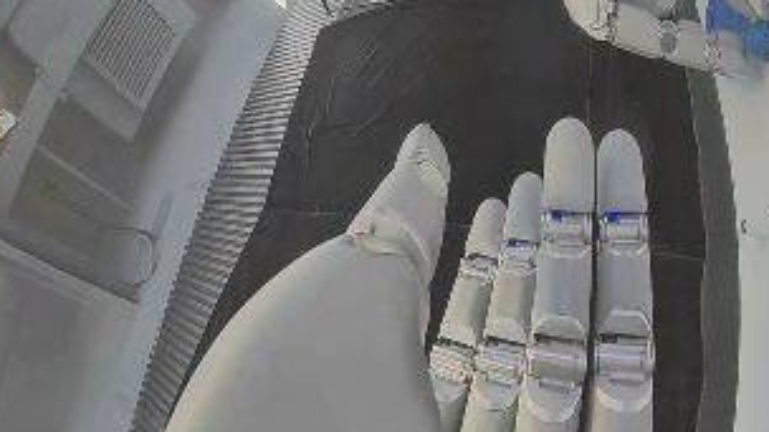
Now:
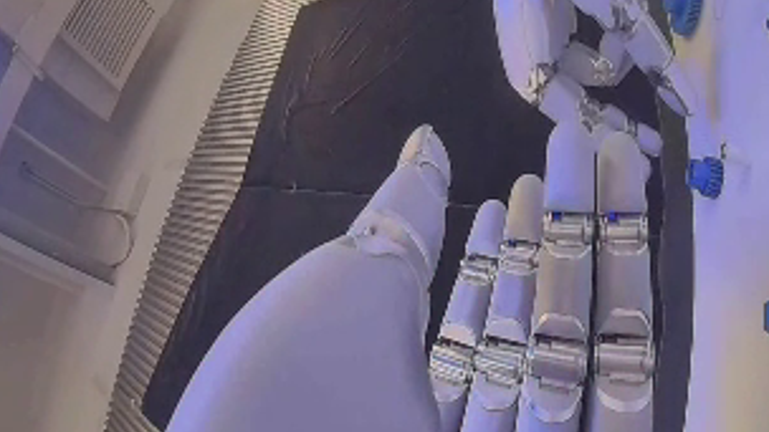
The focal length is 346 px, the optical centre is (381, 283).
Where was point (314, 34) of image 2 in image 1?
[335, 55]
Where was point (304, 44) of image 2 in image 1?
[325, 66]
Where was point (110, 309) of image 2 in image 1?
[133, 327]
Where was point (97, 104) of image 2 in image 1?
[120, 125]
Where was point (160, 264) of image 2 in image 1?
[183, 283]
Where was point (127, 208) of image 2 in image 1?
[151, 228]
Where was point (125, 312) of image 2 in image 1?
[148, 330]
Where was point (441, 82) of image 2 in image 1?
[464, 103]
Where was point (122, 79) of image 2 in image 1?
[145, 100]
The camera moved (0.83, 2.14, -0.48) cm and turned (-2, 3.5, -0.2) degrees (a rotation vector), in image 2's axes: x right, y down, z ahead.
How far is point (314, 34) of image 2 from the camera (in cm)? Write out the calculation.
Same point in image 1: (335, 55)
Lens distortion: too large to triangulate
Depth ≈ 124.0 cm
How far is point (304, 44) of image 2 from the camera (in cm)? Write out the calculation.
Same point in image 1: (325, 66)
Lens distortion: too large to triangulate
Depth ≈ 125.1 cm
